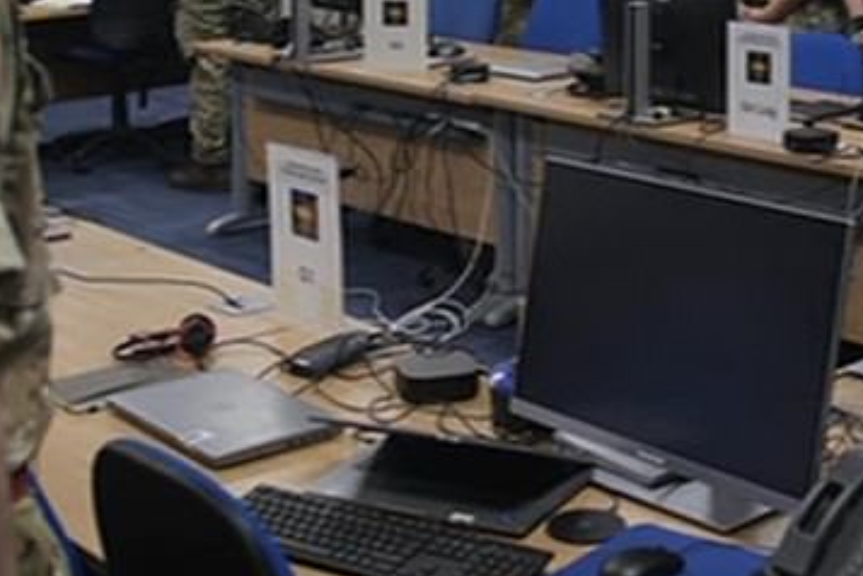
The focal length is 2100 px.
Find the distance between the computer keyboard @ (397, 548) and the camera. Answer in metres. 2.310 m.
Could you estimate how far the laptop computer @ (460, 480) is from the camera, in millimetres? 2470 mm.
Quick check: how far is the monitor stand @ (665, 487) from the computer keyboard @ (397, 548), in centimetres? 33.4 cm.
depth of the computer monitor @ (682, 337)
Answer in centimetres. 238.3 cm.
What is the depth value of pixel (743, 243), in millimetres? 2336 mm.
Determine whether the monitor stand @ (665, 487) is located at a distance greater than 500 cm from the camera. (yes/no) No.
